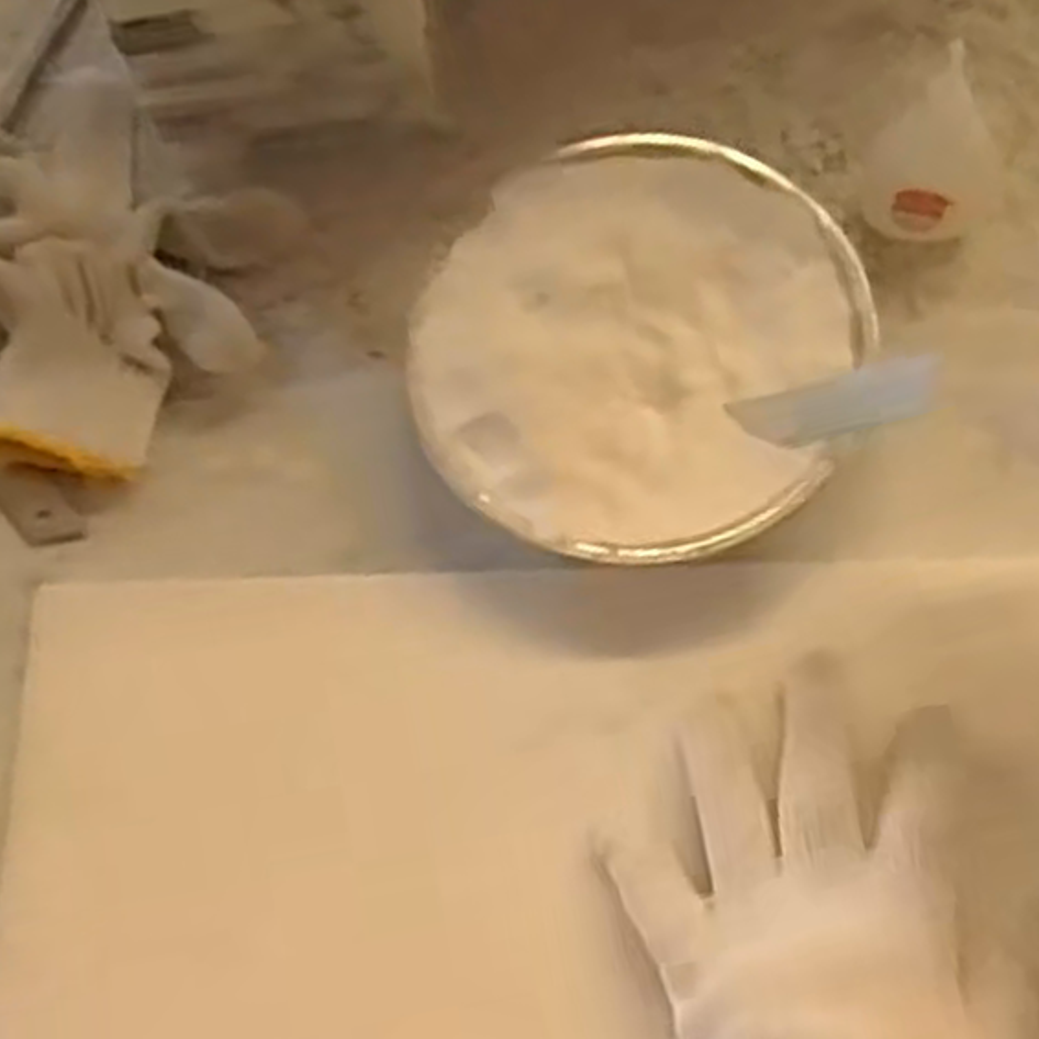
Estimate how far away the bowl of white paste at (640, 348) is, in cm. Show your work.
Edge pixels: (405, 348), (878, 348)
Physical size ≈ 15.8 cm
Apparent size = 878 - 405 = 473 px
Focal length ≈ 1440 px
Distance = focal length * physical size / apparent size = 1440 * 15.8 / 473 = 48.1 cm
